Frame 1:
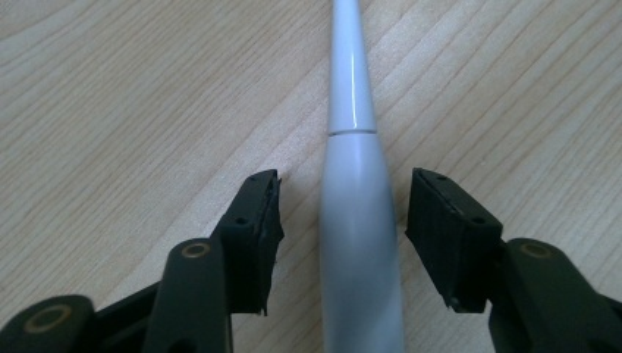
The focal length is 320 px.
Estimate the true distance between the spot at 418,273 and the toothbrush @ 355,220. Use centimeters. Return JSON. {"answer_cm": 3.6}
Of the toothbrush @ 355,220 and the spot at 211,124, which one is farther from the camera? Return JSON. {"answer": "spot at 211,124"}
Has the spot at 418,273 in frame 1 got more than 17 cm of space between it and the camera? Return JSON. {"answer": false}
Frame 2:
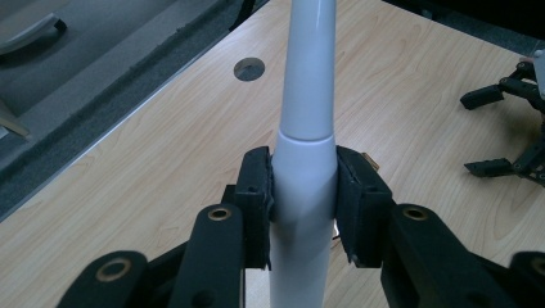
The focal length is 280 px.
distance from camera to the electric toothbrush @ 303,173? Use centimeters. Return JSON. {"answer_cm": 8.6}
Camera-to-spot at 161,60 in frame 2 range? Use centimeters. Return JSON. {"answer_cm": 129.4}
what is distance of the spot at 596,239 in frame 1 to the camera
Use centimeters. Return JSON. {"answer_cm": 10.7}
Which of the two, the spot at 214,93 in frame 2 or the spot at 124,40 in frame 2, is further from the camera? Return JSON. {"answer": "spot at 124,40 in frame 2"}
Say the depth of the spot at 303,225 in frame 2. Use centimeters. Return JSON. {"answer_cm": 9.4}
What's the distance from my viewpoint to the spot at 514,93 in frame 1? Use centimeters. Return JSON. {"answer_cm": 11.0}
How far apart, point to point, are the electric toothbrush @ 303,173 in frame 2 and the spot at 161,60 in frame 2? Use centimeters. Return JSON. {"answer_cm": 139.0}
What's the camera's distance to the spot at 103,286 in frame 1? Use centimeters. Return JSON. {"answer_cm": 12.0}
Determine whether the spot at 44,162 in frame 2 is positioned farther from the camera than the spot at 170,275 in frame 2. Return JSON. {"answer": true}
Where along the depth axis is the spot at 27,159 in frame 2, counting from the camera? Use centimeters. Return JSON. {"answer_cm": 112.2}
